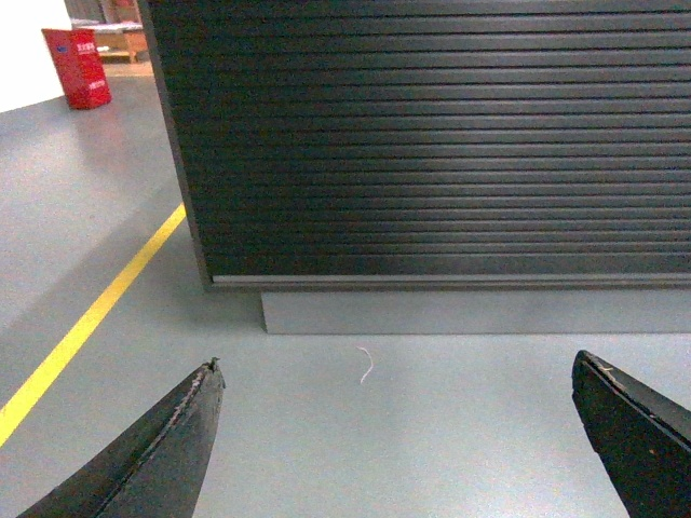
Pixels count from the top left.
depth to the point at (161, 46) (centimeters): 61.5
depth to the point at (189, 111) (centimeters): 68.4
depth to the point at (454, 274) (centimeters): 83.5
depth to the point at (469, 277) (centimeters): 84.1
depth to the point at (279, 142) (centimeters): 70.9
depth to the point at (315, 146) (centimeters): 70.9
